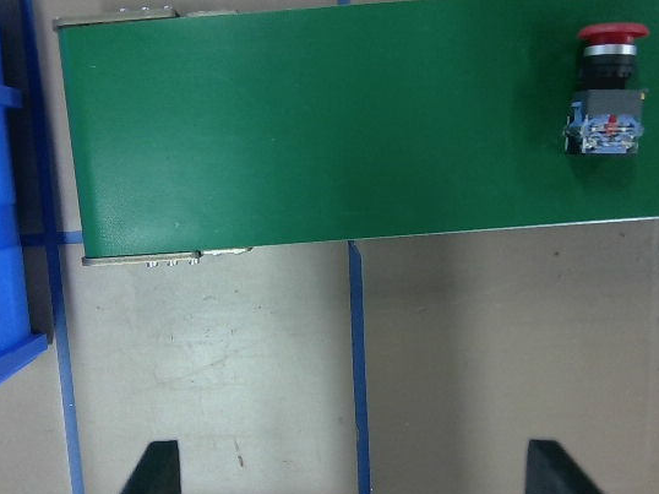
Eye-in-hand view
what is distance of the surface at [86, 481] to the camera
Answer: roughly 485 mm
Along the viewing direction, how far away is the surface at [310, 293]?
Answer: roughly 464 mm
Could you estimate how far the surface at [532, 356] is from the camera?
Answer: roughly 476 mm
what is distance of the surface at [333, 451] to the camera
Answer: roughly 485 mm
what depth is the surface at [202, 340] at
Answer: roughly 468 mm
How far from the camera would you say the surface at [491, 489] is?
Answer: roughly 495 mm
The surface at [47, 483]: less than 200 mm from camera? Yes or no?
Answer: no
Can you estimate how far the surface at [333, 451] is from the surface at [310, 293]?
Answer: roughly 139 mm
